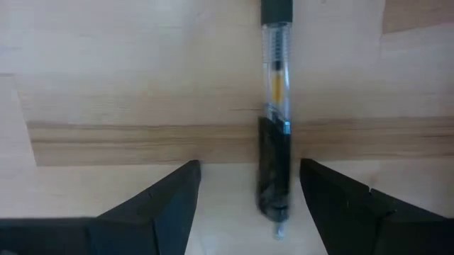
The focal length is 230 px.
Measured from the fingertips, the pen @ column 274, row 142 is 2 centimetres away.
